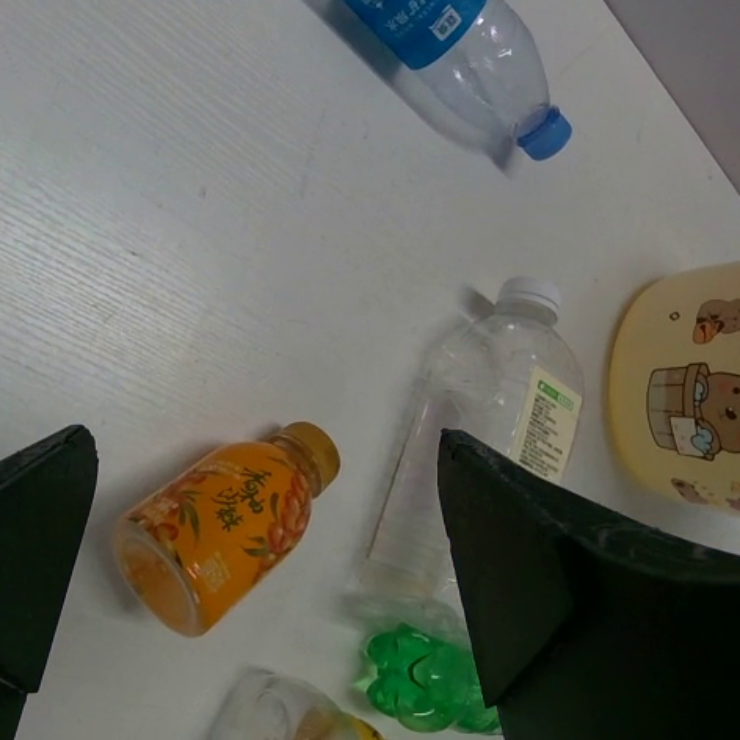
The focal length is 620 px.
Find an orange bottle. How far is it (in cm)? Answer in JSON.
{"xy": [198, 543], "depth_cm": 25.6}
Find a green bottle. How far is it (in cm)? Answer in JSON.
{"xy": [420, 676], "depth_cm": 36.1}
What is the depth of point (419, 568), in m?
0.40
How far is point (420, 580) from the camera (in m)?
0.40
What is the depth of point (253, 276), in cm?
34.4
